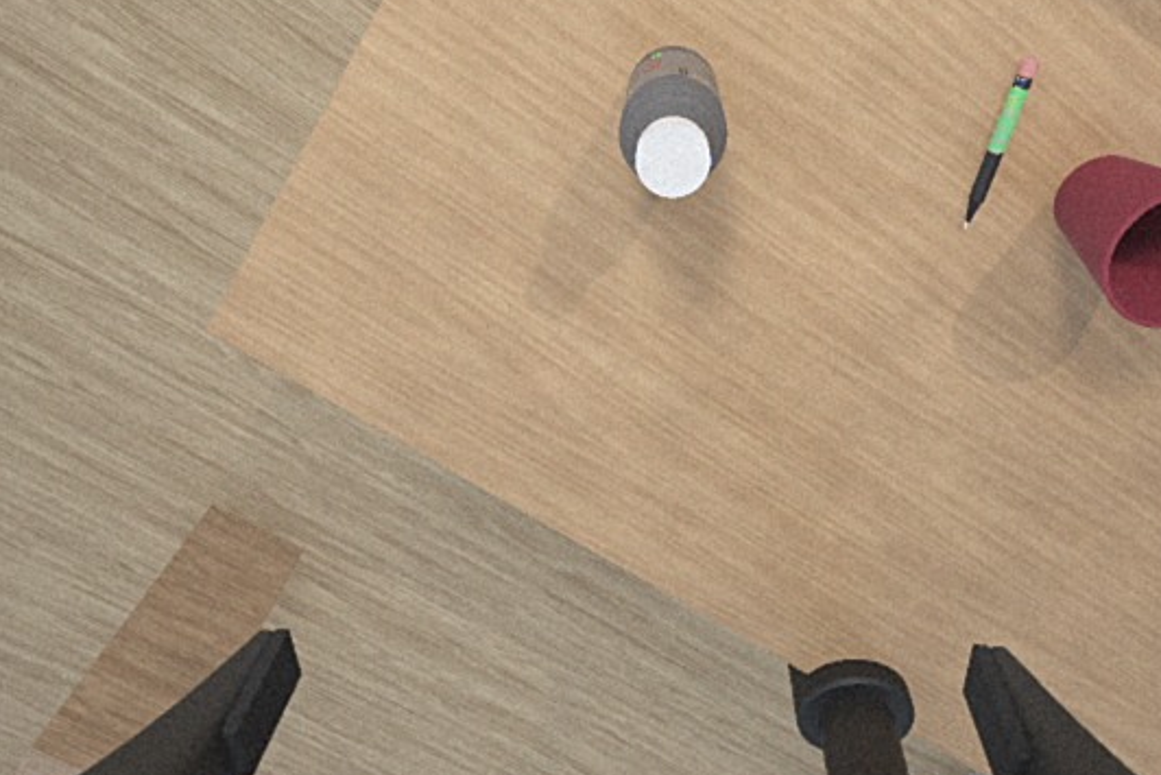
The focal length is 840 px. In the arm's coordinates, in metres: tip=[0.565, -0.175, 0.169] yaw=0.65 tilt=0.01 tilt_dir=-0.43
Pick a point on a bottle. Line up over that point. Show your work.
Bottle: at (673, 121)
Where the gripper would land: (654, 168)
Offset right in the picture ≈ 0.008 m
Offset up in the picture ≈ 0.018 m
Picture right, in the arm's axes = (cos(yaw), sin(yaw)) = (cos(0.65), sin(0.65)) = (0.796, 0.605)
Picture up, in the arm's axes = (-sin(yaw), cos(yaw)) = (-0.605, 0.796)
Move = offset right × picture right + offset up × picture up = 0.008 × (0.796, 0.605) + 0.018 × (-0.605, 0.796) = (-0.005, 0.019) m
Goal = tip + move = (0.565, -0.175) + (-0.005, 0.019) = (0.560, -0.156) m
Length of the move = √((-0.005)² + 0.019²) = 0.01965 m
Lined up to begin with (within 0.02 m)? 0.01965 < 0.02, so yes
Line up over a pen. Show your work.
Pen: at (1000, 136)
Where the gripper would land: (654, 168)
Offset right in the picture ≈ 0.182 m
Offset up in the picture ≈ -0.020 m, after correcting for the viewing angle (in raw pixels, the point is above the landing spot)
Picture right, in the arm's axes = (cos(yaw), sin(yaw)) = (cos(0.65), sin(0.65)) = (0.796, 0.605)
Picture up, in the arm's axes = (-sin(yaw), cos(yaw)) = (-0.605, 0.796)
Move = offset right × picture right + offset up × picture up = 0.182 × (0.796, 0.605) + (-0.020) × (-0.605, 0.796) = (0.157, 0.094) m
Goal = tip + move = (0.565, -0.175) + (0.157, 0.094) = (0.722, -0.081) m
Length of the move = √(0.157² + 0.094²) = 0.183 m
Lined up to begin with (within 0.02 m)? 0.183 ≥ 0.02, so no
